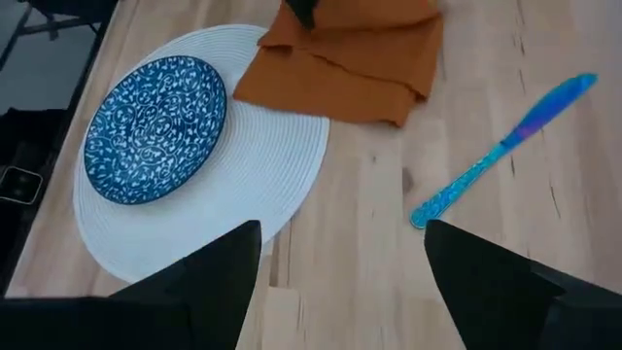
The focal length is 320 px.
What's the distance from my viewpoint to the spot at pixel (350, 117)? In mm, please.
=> Looks like 351 millimetres.
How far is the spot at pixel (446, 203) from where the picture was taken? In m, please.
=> Looks like 0.293 metres.
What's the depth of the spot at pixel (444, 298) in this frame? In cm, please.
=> 9.3 centimetres.
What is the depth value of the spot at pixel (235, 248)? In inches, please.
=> Depth: 3.2 inches.
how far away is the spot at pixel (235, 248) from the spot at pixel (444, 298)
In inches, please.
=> I get 2.5 inches.
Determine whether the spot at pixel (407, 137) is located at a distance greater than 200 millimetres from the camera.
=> Yes.
